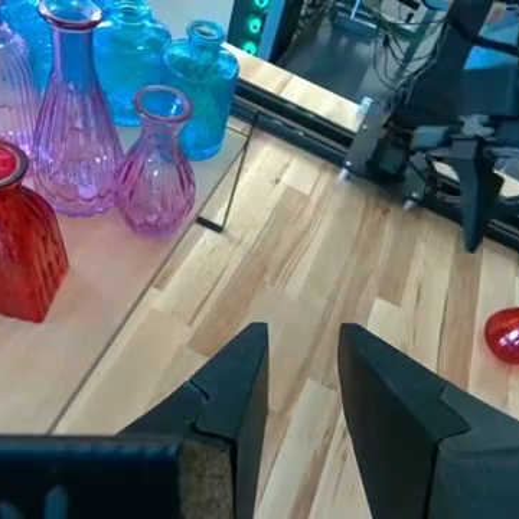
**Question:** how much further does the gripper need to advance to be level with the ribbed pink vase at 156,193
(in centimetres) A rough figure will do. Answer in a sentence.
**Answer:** Only counting the approach direction, the ribbed pink vase at 156,193 is forward of the fingertip plane by 23 cm.

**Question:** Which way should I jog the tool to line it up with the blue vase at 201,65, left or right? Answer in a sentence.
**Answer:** To bring the tool in line with the blue vase at 201,65, nudge it left.

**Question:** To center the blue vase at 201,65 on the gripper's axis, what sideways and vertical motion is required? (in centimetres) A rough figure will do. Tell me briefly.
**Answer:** You'd move 6 cm left and 8 cm up.

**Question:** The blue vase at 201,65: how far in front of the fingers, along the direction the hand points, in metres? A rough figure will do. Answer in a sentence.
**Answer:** Along where the gripper points, the separation between its tips and the blue vase at 201,65 is 0.30 m.

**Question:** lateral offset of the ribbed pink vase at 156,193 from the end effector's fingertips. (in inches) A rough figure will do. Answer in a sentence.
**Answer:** Taken left-right from the claw, the ribbed pink vase at 156,193 is located 3 in left.

